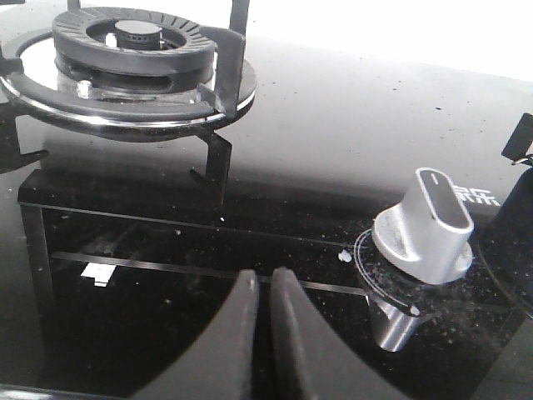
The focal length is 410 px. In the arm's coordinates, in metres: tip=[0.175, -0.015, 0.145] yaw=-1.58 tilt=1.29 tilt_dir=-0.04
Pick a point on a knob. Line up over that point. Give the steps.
Knob: pixel (425, 226)
Spot straight below the gripper: (249, 365)
Gap right in the picture ≈ 0.065 m
Gap up in the picture ≈ 0.047 m
Picture right, in the arm's axes = (cos(yaw), sin(yaw)) = (cos(-1.58), sin(-1.58)) = (-0.009, -1.000)
Picture up, in the arm's axes = (-sin(yaw), cos(yaw)) = (1.000, -0.009)
Move = gap right × picture right + gap up × picture up = 0.065 × (-0.009, -1.000) + 0.047 × (1.000, -0.009) = (0.046, -0.065) m
New position = tip + move = (0.175, -0.015) + (0.046, -0.065) = (0.221, -0.080) m
Length of the move = √(0.046² + (-0.065)²) = 0.080 m
Lined up before the move (within 0.02 m)? 0.080 ≥ 0.02, so no
